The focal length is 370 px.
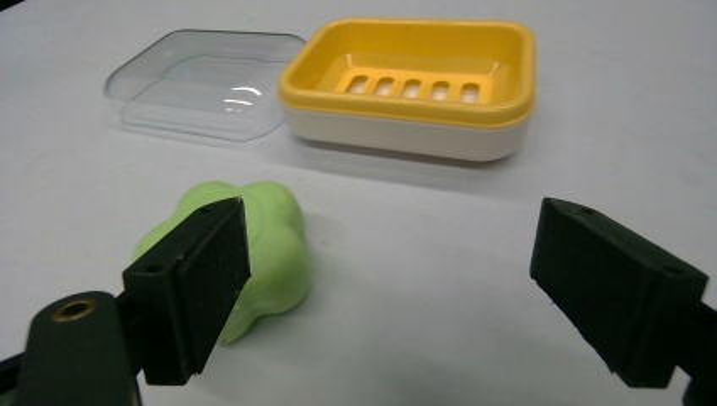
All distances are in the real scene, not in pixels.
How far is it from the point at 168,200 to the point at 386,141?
4.74 inches

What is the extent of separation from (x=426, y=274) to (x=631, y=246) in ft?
0.285

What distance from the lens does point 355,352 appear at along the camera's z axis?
5.23 inches

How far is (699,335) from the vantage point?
6.1 cm

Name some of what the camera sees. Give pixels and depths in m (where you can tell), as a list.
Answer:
- clear plastic lid (198, 85)
- yellow soap dish (415, 85): 0.232 m
- green flower-shaped soap (254, 254)

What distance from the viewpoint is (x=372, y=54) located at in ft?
0.792

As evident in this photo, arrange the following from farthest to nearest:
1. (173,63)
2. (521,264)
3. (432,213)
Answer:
(173,63) > (432,213) > (521,264)

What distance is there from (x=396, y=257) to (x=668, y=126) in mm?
165

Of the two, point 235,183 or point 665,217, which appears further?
point 235,183

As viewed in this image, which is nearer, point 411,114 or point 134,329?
point 134,329

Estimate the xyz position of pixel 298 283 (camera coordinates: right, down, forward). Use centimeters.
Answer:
(-2.1, 2.9, 13.1)

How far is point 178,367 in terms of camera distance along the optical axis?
0.065 m

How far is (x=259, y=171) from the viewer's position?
0.204 metres

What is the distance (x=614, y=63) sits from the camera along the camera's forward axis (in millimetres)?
236

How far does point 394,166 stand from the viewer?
19.3cm

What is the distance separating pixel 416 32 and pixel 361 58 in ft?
0.130

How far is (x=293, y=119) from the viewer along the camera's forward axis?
0.196 metres

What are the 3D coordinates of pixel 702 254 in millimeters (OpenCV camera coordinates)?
(135, 20, 144)
